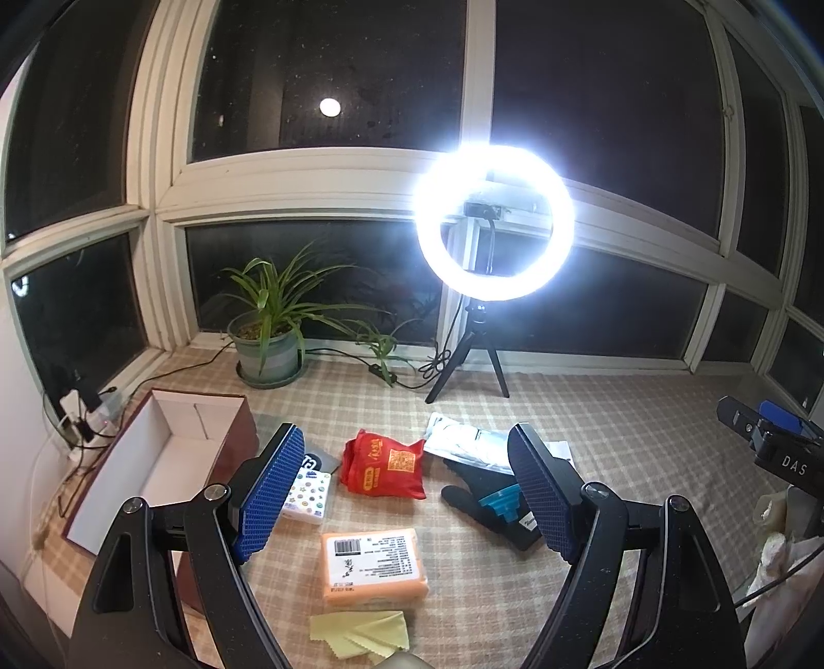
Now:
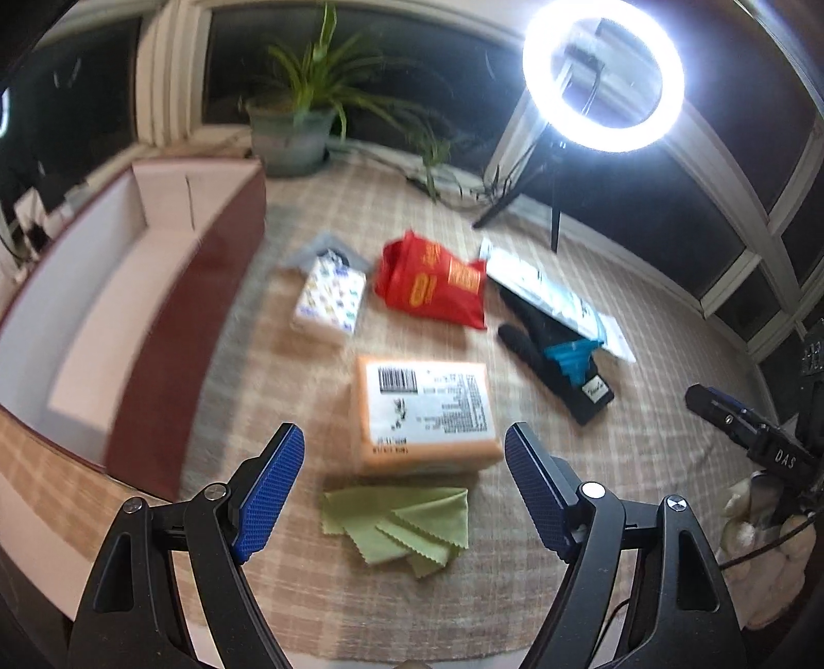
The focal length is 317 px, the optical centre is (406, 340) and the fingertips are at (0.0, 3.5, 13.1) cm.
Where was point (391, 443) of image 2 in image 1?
[343, 586]
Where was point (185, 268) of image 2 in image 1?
[208, 476]
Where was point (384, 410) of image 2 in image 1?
[338, 566]
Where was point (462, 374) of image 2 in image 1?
[394, 537]
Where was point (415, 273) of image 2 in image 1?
[364, 466]
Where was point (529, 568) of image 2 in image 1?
[473, 663]
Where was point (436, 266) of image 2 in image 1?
[379, 458]
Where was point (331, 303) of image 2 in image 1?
[305, 498]
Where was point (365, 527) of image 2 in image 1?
[337, 636]
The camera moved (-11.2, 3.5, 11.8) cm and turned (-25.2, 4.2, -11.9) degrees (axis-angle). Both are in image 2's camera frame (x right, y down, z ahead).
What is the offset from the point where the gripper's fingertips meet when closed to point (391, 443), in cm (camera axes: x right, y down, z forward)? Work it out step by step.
Match in image 1: (343, 586)
Lens distortion: too large to triangulate
Depth: about 19.7 cm
Right of the camera: about -0.9 cm
Down from the camera: about 6.7 cm
Offset = (right, down, depth) - fingertips = (-0.9, 6.7, 19.7) - (0.0, 3.5, 13.1) = (-0.9, 3.2, 6.6) cm
Would the fingertips close on that exact spot? no
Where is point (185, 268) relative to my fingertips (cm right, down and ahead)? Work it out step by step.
Match in image 1: (208, 476)
Lens distortion: too large to triangulate
Depth: about 15.9 cm
Right of the camera: about -13.8 cm
Down from the camera: about -4.5 cm
Offset = (right, down, depth) - fingertips = (-13.8, -4.5, 15.9) - (0.0, 3.5, 13.1) = (-13.8, -8.0, 2.8) cm
Would the fingertips close on that exact spot? no
